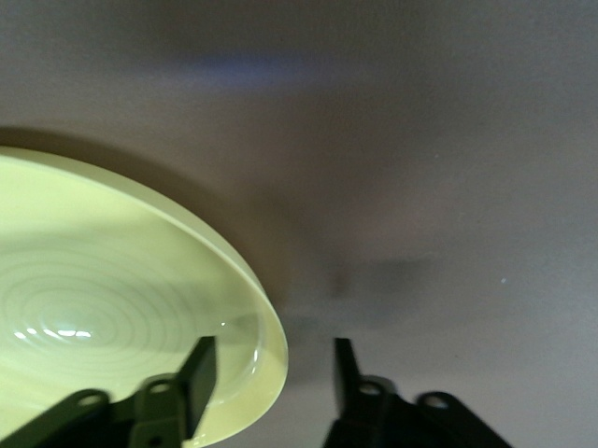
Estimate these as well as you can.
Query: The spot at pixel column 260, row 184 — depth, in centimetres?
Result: 12.2 cm
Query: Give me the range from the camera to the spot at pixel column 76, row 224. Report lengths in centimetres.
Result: 12.6 cm
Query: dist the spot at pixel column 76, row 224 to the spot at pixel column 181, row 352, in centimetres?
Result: 7.8 cm
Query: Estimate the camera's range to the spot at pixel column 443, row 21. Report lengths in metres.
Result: 0.094 m
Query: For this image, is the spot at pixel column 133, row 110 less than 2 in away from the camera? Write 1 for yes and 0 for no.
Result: 0
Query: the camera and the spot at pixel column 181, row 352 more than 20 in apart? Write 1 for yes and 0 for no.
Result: 0
